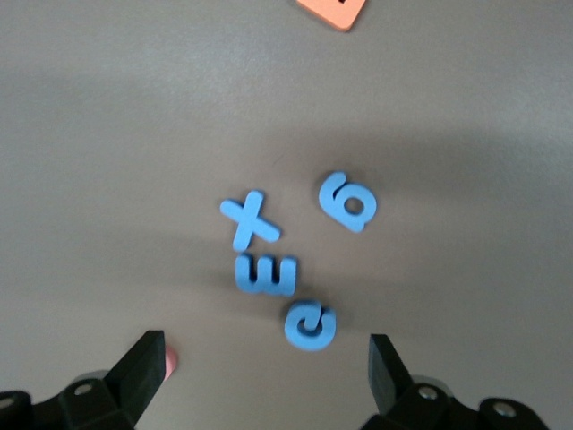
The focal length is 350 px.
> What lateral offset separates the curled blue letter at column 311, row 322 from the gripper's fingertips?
The side offset from the fingertips to the curled blue letter at column 311, row 322 works out to 24 millimetres to the right.
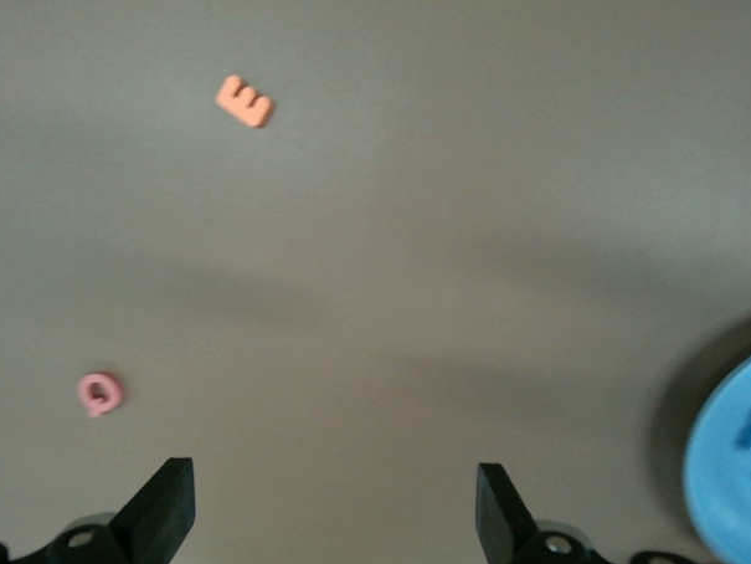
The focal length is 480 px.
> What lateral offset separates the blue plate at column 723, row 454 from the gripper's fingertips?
The side offset from the fingertips to the blue plate works out to 253 millimetres to the right.
